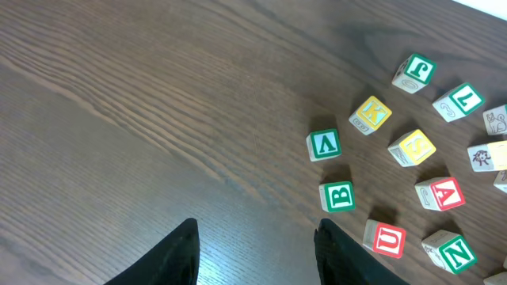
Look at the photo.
the cube @ (372, 114) est. width - 0.038 m
the yellow block @ (417, 147) est. width - 0.030 m
distance from camera to the yellow block @ (417, 147) - 0.280 m
